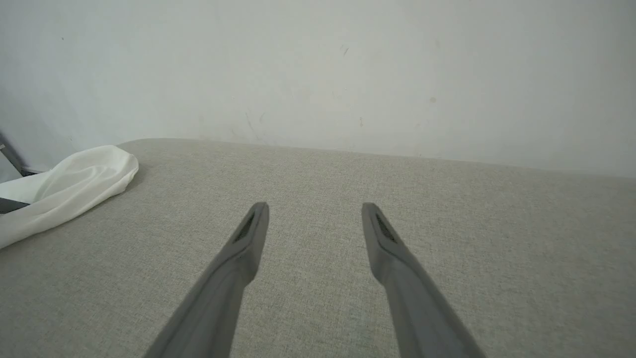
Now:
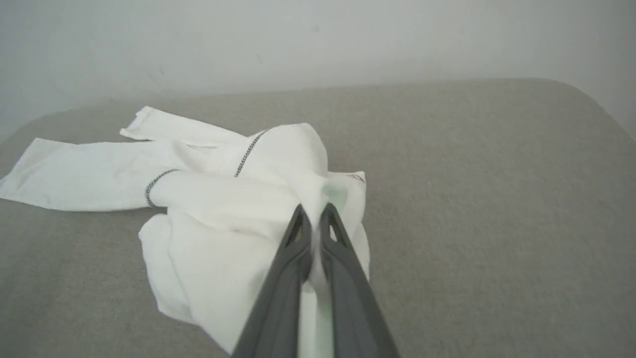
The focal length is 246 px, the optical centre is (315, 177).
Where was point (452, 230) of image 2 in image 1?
out of view
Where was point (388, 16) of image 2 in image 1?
[525, 90]
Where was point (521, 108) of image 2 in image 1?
out of view
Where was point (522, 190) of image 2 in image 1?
out of view
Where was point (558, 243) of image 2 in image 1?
out of view
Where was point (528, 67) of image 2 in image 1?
out of view
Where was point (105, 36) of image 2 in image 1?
[223, 79]
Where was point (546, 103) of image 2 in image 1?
out of view
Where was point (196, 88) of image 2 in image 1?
[289, 138]
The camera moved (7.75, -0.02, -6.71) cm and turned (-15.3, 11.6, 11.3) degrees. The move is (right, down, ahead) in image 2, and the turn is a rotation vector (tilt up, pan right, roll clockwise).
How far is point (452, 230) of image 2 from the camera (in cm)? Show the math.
Same point in image 1: out of view, so can't triangulate
Depth by eye ≈ 23.0 cm
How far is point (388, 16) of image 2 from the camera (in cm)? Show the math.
Same point in image 1: (525, 90)
Lens distortion: too large to triangulate
Depth by eye ≈ 43.3 cm
